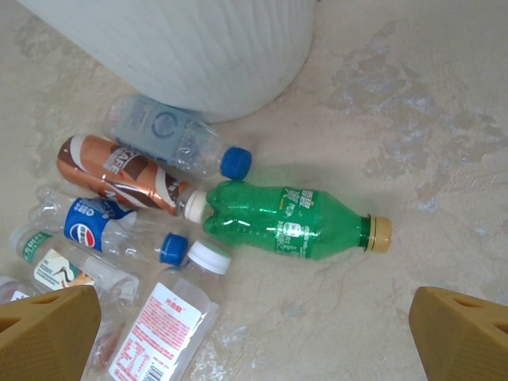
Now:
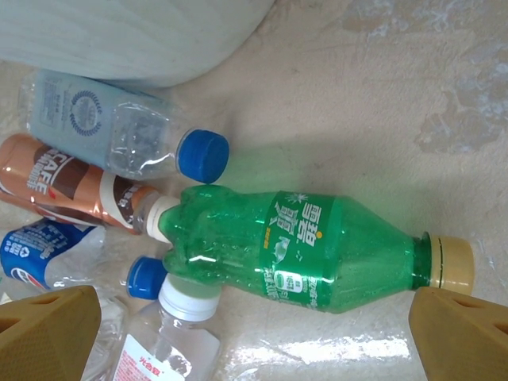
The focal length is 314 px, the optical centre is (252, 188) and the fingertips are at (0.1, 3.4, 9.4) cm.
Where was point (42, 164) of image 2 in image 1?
[116, 154]
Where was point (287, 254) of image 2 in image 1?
[293, 212]
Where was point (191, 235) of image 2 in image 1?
[228, 205]
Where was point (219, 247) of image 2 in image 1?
[247, 212]
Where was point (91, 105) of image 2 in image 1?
[170, 120]
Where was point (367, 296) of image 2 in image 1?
[335, 247]
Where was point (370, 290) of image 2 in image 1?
[337, 243]
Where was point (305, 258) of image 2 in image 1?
[303, 215]
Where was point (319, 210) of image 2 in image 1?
[311, 192]
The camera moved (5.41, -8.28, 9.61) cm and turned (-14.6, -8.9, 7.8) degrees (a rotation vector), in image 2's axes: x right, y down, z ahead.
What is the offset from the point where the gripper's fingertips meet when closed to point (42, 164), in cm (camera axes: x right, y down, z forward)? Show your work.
Match in image 1: (116, 154)
Lens distortion: small
Corrected for the turn = (116, 154) rotated by (14.6, 8.9, -7.8) degrees = (156, 89)
Parallax in x = 156 - 42 = 114 px
Pixels from centre = 156 - 252 = -96 px
Depth = (focal length * move right - pixels from centre * move ahead) / parallax = (314 * 5.41 - (-96) * 9.61) / 114 = (1698.74 - (-922.56)) / 114 = 2621.3 / 114 = 23.0 cm
Right of the camera ≈ -15.6 cm
Down from the camera ≈ -1.8 cm
From the fingertips = (right, down, depth) - fingertips = (-15.6, -1.8, 23.0) - (0.1, 3.4, 9.4) = (-15.7, -5.2, 13.6) cm
Between the fingers? no
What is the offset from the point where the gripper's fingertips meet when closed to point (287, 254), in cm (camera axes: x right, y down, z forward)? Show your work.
Match in image 1: (293, 212)
Lens distortion: small
Corrected for the turn = (293, 212) rotated by (14.6, 8.9, -7.8) degrees = (343, 121)
Parallax in y = 121 - 254 = -133 px
Pixels from centre = 121 - 188 = -67 px
Depth = (focal length * move down - pixels from centre * move ahead) / parallax = (314 * (-8.28) - (-67) * 9.61) / (-133) = (-2599.92 - (-643.87)) / (-133) = -1956.05 / (-133) = 14.7 cm
Right of the camera = (x - centre x) * depth / focal length = (287 - 252) * 14.7 / 314 = 1.6 cm
Down from the camera = (y - centre y) * depth / focal length = (254 - 188) * 14.7 / 314 = 3.1 cm
From the fingertips = (right, down, depth) - fingertips = (1.6, 3.1, 14.7) - (0.1, 3.4, 9.4) = (1.5, -0.3, 5.3) cm
Between the fingers? no
